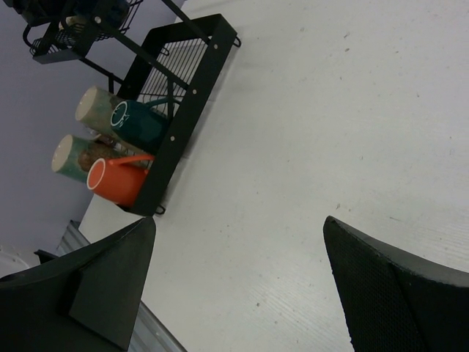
**Question:** From the wrist camera's view, if the gripper slides left, is it moving toward or away from the orange cup?
**Answer:** Toward.

**Question:** Scanning this photo from top to bottom, which of the orange cup or the dark teal mug do you reach last?
**Answer:** The orange cup.

**Question:** If the orange cup were pushed sideways toward the image's middle, would it go left or right?
**Answer:** Right.

**Question:** Were the photo printed and hung upside down on a wall, which of the dark teal mug or the orange cup would be seen nearer the ceiling?
**Answer:** The orange cup.

